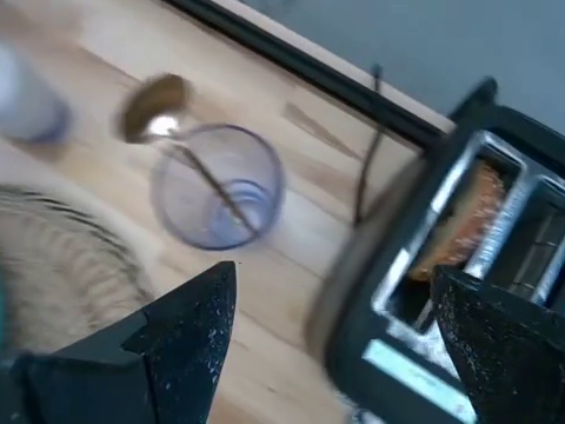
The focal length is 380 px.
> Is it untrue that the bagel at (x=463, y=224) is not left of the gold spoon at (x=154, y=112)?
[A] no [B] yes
A
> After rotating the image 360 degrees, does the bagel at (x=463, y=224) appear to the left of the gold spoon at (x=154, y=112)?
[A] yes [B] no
B
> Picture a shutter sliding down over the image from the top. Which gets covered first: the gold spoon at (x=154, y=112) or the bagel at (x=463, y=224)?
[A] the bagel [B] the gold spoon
B
